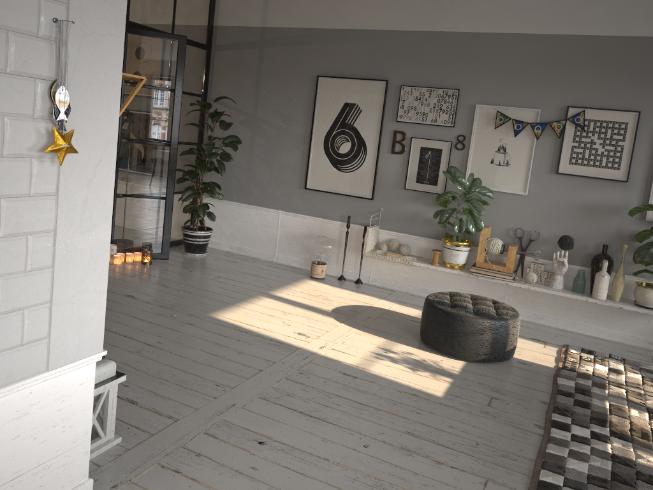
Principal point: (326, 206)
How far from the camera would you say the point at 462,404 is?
132 inches

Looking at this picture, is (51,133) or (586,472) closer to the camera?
(51,133)

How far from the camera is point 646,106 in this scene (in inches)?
188

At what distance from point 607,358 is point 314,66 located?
395 centimetres

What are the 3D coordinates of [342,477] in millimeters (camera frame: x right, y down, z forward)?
(69, 1205, 2508)

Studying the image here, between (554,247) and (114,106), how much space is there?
4324mm

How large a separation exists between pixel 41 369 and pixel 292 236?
14.9 ft

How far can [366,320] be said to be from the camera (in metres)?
4.73

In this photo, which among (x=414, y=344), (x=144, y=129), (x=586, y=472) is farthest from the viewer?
(x=144, y=129)

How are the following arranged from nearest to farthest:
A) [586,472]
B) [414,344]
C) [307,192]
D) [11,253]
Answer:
[11,253]
[586,472]
[414,344]
[307,192]

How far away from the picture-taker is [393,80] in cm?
574

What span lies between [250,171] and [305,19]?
5.91ft

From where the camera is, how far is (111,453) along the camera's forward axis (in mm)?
2474

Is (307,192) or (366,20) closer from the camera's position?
(366,20)

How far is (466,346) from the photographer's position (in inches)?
158

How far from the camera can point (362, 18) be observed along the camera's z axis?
19.2 ft

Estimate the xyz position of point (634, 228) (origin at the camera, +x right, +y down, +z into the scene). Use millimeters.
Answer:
(2658, 193, 4874)

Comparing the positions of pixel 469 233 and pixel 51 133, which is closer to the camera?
pixel 51 133

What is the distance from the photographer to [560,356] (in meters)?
4.38

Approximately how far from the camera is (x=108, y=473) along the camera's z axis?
2.34 m

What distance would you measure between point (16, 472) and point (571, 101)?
486 cm

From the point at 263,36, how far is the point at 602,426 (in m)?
5.03

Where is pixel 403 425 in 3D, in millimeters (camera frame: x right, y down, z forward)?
(412, 1177, 3028)
